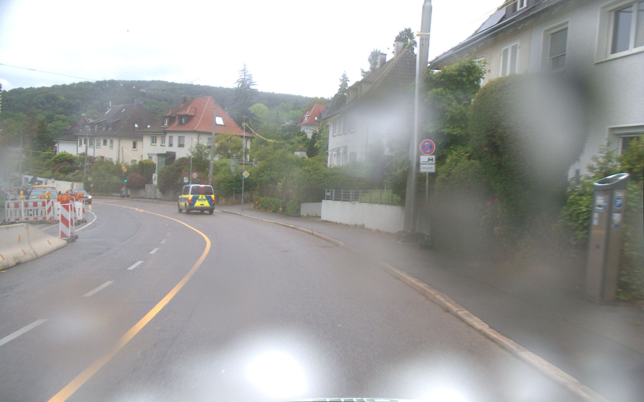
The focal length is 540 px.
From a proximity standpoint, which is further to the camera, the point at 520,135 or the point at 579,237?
the point at 520,135

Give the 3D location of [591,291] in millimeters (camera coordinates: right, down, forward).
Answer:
(3845, 1306, 7868)

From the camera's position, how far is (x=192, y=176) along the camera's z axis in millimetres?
51361

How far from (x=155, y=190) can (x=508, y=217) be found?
6069 cm

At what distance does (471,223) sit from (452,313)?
6.69 meters

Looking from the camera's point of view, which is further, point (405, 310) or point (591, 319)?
point (405, 310)

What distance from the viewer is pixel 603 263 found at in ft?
25.1

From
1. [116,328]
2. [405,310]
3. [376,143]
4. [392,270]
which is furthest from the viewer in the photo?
[376,143]

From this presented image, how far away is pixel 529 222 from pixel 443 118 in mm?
6051

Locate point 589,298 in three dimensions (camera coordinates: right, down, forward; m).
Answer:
(3.73, 1.36, 7.70)

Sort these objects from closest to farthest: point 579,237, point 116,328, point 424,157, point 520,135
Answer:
point 116,328 < point 579,237 < point 520,135 < point 424,157

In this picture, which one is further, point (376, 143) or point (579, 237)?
point (376, 143)

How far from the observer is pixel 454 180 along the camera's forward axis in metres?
14.1

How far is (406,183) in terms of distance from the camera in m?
18.4

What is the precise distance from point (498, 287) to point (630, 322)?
2.18 metres

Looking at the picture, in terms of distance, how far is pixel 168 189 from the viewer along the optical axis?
63.0 m

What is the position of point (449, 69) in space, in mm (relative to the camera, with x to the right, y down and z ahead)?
(3759, -3773, 16653)

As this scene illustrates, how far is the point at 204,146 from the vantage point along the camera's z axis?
195 feet

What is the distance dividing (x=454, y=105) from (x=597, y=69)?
397cm

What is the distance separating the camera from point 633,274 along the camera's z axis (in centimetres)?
773

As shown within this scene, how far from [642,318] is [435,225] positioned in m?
9.58

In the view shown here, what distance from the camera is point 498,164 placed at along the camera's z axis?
10.8 meters

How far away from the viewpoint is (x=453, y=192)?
1437 centimetres
